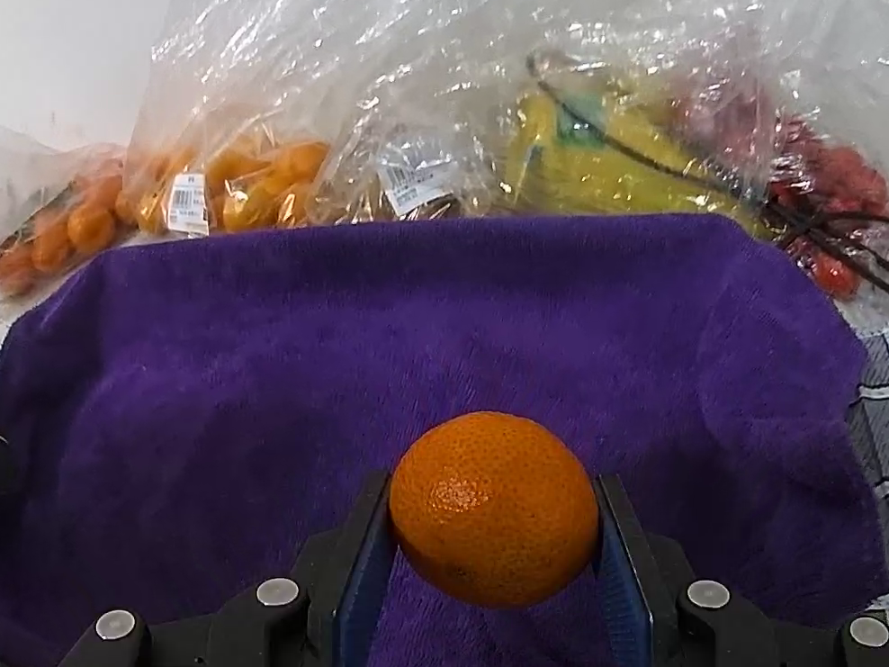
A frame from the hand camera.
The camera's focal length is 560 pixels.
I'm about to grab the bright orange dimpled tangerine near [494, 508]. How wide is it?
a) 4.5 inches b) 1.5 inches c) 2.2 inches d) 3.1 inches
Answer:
b) 1.5 inches
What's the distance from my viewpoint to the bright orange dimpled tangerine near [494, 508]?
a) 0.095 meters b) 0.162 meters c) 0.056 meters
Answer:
a) 0.095 meters
